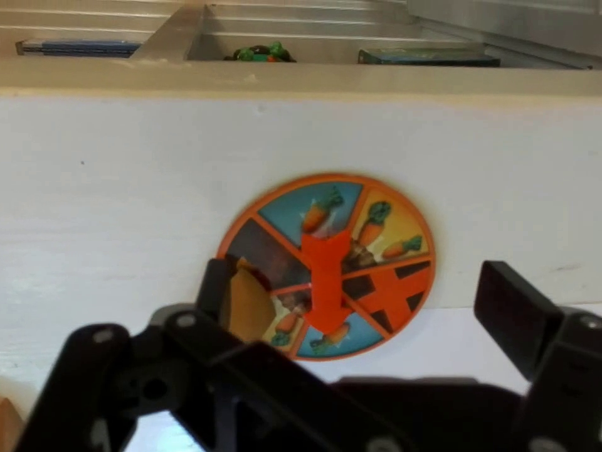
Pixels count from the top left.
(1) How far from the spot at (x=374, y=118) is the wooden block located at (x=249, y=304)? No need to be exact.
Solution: The distance is about 3 in.
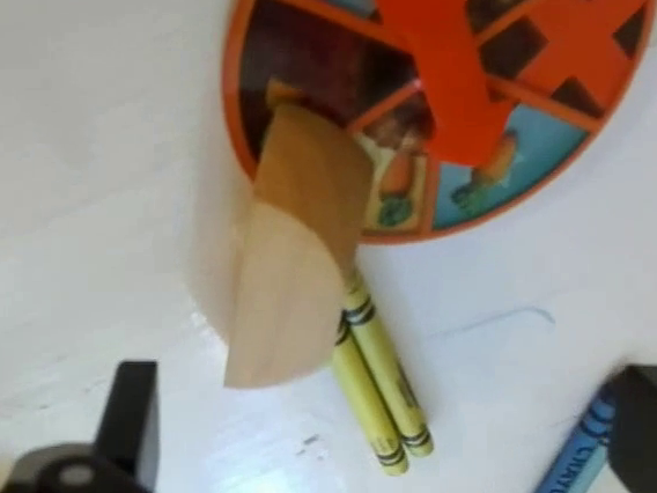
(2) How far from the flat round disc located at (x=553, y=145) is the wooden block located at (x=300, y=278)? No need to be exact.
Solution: The distance is about 3 in.
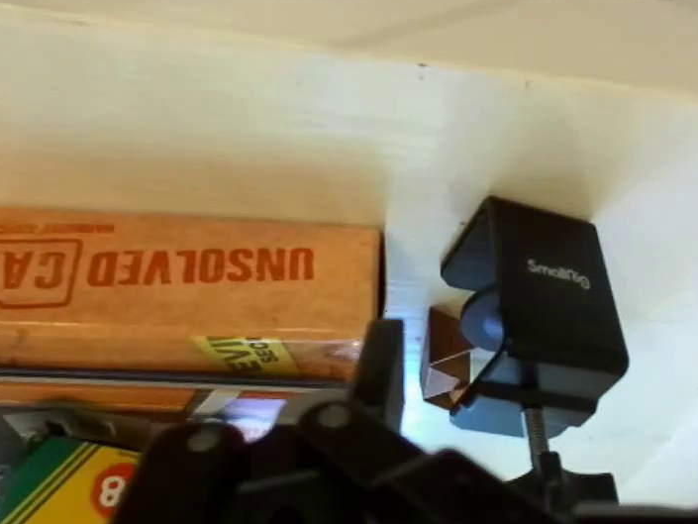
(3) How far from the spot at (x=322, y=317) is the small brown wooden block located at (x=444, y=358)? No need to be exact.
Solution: The distance is about 3 in.
